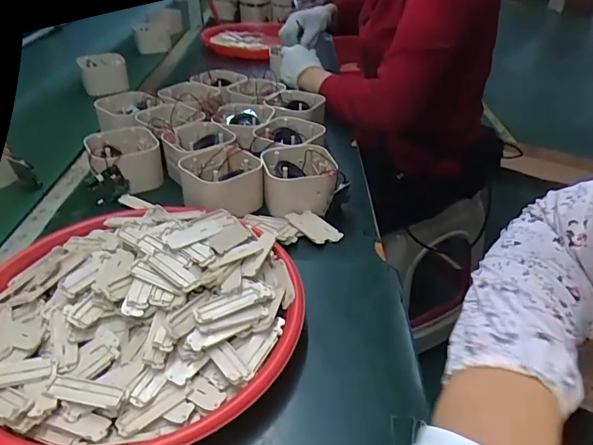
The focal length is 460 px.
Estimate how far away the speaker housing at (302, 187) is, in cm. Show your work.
Edge pixels: (263, 181), (337, 181)
Physical size: about 9.6 cm
Size in pixels = 337 - 263 = 74 px
Depth = focal length * physical size / size in pixels = 460 * 9.6 / 74 = 59.7 cm
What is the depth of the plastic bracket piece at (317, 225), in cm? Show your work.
Edge pixels: (292, 212), (334, 242)
Physical size: about 6.0 cm
Size in pixels = sqrt((334 - 292)^2 + (242 - 212)^2) = 52 px
Depth = focal length * physical size / size in pixels = 460 * 6.0 / 52 = 53.1 cm
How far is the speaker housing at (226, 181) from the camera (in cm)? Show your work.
Edge pixels: (180, 180), (263, 180)
Physical size: about 10.4 cm
Size in pixels = 263 - 180 = 83 px
Depth = focal length * physical size / size in pixels = 460 * 10.4 / 83 = 57.6 cm
